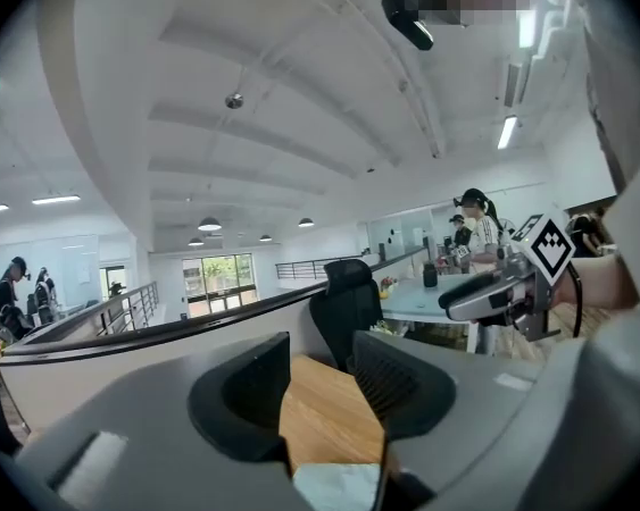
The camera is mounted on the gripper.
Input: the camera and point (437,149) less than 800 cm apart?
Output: yes
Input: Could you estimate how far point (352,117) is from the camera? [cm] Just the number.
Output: 274.8
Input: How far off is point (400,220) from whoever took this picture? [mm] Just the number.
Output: 4848
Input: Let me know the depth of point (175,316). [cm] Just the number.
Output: 506.0
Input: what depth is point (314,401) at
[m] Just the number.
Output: 0.449
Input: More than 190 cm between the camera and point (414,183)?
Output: yes
